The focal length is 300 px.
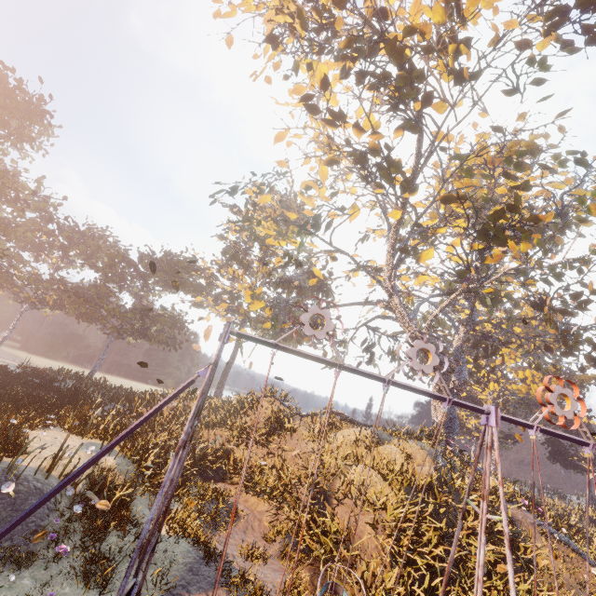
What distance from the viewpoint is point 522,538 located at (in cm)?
1307

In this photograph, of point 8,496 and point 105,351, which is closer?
point 8,496

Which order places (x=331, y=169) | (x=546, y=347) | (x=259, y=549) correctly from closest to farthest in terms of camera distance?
(x=259, y=549), (x=331, y=169), (x=546, y=347)

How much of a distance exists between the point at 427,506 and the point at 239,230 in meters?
40.3

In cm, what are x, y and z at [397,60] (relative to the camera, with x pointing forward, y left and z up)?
(1239, -412, 985)

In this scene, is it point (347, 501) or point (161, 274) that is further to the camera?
point (161, 274)

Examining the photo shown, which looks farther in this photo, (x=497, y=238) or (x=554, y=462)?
(x=554, y=462)

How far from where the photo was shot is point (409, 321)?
1878 centimetres

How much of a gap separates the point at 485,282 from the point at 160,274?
35.9 meters

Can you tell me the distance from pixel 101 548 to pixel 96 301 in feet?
111

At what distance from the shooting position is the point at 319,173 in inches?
728

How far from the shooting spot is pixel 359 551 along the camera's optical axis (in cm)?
1041

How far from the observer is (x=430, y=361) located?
6.62 meters

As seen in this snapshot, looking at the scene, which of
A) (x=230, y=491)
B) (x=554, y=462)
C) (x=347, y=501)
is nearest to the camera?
(x=347, y=501)

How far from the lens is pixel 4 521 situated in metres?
7.55

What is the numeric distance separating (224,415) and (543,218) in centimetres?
2024

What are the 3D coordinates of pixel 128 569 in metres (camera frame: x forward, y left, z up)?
(4.06, 2.30, -3.70)

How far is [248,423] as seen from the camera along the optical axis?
1947cm

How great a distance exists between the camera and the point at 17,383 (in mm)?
18203

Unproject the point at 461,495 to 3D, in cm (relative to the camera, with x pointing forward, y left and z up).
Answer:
(1316, -722, -874)

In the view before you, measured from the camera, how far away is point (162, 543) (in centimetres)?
866

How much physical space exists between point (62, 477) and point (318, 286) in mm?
34910

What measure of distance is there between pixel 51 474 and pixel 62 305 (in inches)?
1395
